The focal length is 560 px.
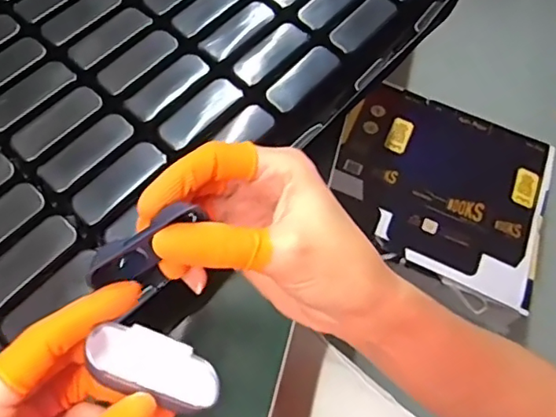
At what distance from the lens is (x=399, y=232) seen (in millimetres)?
1020

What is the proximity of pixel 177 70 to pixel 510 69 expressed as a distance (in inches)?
63.76

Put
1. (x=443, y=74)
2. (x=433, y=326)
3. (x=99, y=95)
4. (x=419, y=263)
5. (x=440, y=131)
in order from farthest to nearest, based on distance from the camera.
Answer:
(x=443, y=74), (x=440, y=131), (x=419, y=263), (x=99, y=95), (x=433, y=326)

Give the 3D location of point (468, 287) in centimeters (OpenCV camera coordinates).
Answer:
(31.9, 12.6, 99.9)

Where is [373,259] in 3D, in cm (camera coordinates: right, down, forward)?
(4.4, 2.2, 27.2)

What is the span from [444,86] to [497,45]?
20.4 cm

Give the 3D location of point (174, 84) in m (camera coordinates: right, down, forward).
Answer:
(-0.072, -0.087, 0.373)

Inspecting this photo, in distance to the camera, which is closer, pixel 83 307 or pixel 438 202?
pixel 83 307

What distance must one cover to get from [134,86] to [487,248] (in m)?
0.817

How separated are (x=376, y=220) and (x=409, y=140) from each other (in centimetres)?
18.7

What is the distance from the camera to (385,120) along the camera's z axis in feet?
3.663

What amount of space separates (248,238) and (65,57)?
229mm

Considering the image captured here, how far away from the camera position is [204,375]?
25.3 cm

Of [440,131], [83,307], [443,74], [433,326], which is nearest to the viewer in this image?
[83,307]

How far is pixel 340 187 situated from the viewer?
1030mm

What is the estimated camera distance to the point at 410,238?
1017 mm

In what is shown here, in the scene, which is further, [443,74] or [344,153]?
[443,74]

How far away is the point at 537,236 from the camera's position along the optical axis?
106.6 cm

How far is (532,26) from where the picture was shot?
1.652 metres

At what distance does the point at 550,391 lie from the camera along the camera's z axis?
0.368 meters

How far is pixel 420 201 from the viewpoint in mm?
1043

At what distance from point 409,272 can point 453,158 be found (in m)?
0.247

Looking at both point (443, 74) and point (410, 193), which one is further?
point (443, 74)
